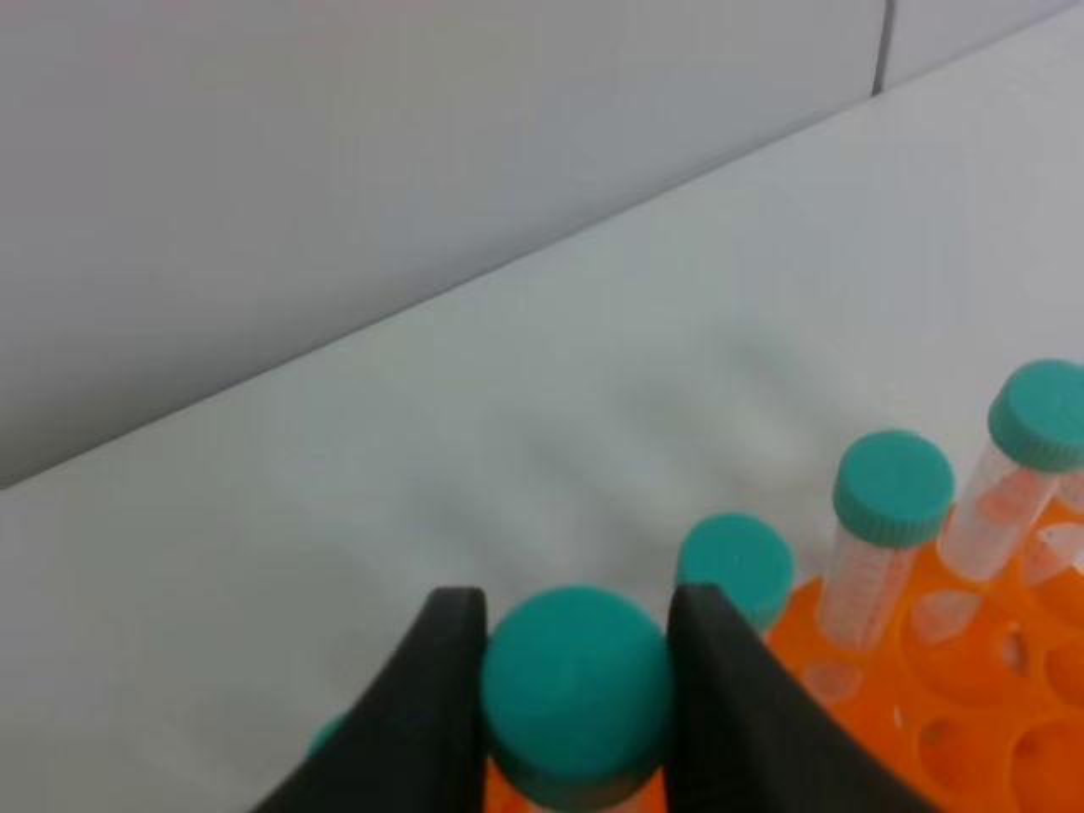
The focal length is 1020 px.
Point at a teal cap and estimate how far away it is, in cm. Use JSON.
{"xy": [578, 681], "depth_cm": 10.3}
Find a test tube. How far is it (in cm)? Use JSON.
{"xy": [1037, 414], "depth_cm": 19.4}
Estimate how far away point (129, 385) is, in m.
0.366
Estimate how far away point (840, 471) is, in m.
0.192
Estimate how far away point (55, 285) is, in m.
0.324
